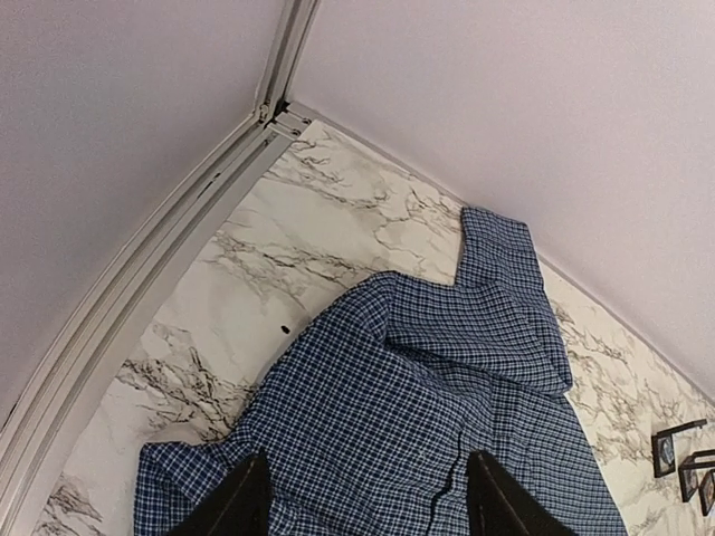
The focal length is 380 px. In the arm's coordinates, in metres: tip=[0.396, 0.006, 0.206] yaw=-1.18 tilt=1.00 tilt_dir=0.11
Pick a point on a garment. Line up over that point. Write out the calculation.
Garment: pixel (426, 392)
Going straight down, the gripper lands at: (264, 465)
Offset right in the picture ≈ 0.113 m
Offset up in the picture ≈ 0.058 m
Picture right, in the arm's axes = (cos(yaw), sin(yaw)) = (cos(-1.18), sin(-1.18)) = (0.381, -0.925)
Picture up, in the arm's axes = (-sin(yaw), cos(yaw)) = (0.925, 0.381)
Move = offset right × picture right + offset up × picture up = 0.113 × (0.381, -0.925) + 0.058 × (0.925, 0.381) = (0.097, -0.082) m
Target = tip + move = (0.396, 0.006) + (0.097, -0.082) = (0.493, -0.076) m
Length of the move = √(0.097² + (-0.082)²) = 0.127 m
Lined up before moving (within 0.02 m)? 0.127 ≥ 0.02, so no
